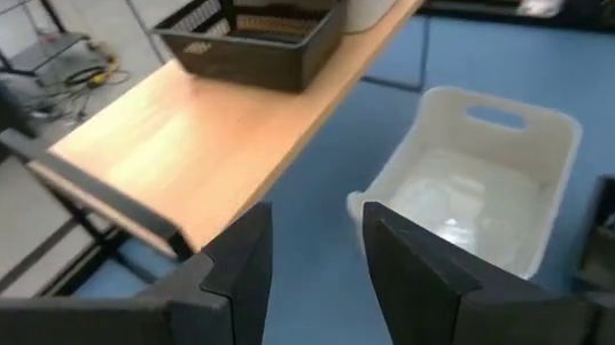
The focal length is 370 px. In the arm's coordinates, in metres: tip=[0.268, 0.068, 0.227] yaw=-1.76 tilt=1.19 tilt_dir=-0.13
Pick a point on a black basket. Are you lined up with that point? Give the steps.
Black basket: pixel (255, 28)
Spot straight below the gripper: below the picture
Offset right in the picture ≈ -0.056 m
Offset up in the picture ≈ 0.324 m
Picture right, in the arm's axes = (cos(yaw), sin(yaw)) = (cos(-1.76), sin(-1.76)) = (-0.188, -0.982)
Picture up, in the arm's axes = (-sin(yaw), cos(yaw)) = (0.982, -0.188)
Move = offset right × picture right + offset up × picture up = -0.056 × (-0.188, -0.982) + 0.324 × (0.982, -0.188) = (0.329, -0.006) m
Goal = tip + move = (0.268, 0.068) + (0.329, -0.006) = (0.597, 0.062) m
Length of the move = √(0.329² + (-0.006)²) = 0.329 m
Lined up (within 0.02 m)? 0.329 ≥ 0.02, so no
